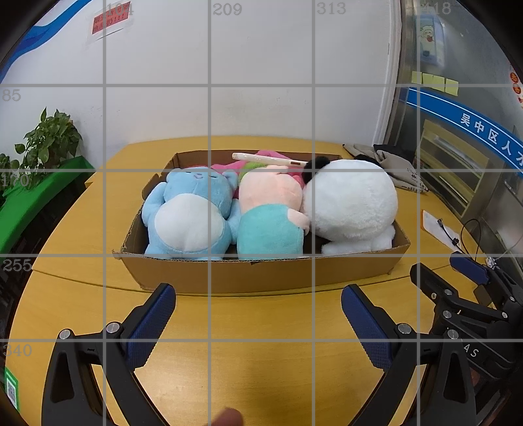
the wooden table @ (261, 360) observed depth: 20.7 centimeters
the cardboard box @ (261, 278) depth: 25.4 centimeters
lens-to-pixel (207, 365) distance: 19.6 centimeters
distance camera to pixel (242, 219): 28.1 centimeters
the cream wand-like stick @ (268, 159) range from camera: 30.3 centimeters
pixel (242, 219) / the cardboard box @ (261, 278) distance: 8.4 centimeters
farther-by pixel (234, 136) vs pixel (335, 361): 65.2 centimeters
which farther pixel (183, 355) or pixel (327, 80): pixel (327, 80)
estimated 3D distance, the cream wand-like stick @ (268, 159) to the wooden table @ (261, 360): 28.4 centimeters
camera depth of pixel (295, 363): 20.4 centimeters
